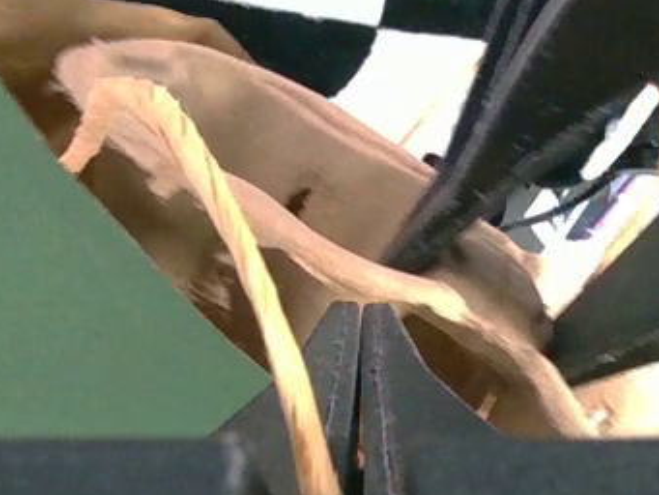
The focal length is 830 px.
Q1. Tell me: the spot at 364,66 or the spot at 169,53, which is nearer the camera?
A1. That would be the spot at 169,53.

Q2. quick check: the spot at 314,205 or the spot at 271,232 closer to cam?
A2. Pretty sure it's the spot at 271,232.

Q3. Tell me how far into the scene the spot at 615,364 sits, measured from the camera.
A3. 17.3 cm or so.

